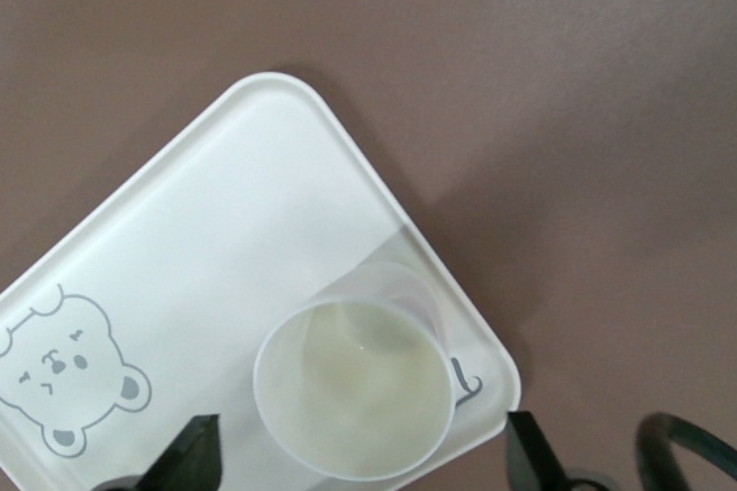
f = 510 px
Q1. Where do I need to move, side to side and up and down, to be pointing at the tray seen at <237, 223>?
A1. left by 71 millimetres; up by 55 millimetres

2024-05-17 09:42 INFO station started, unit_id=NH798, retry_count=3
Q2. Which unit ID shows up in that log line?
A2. The unit ID is NH798.

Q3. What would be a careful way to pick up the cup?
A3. Grip its sides gently and keep it upright

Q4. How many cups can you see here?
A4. Just one

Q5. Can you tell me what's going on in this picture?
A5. A robot gripper is positioned over a pale cup on a white tray with a cartoon bear drawing, all resting on a brown surface.

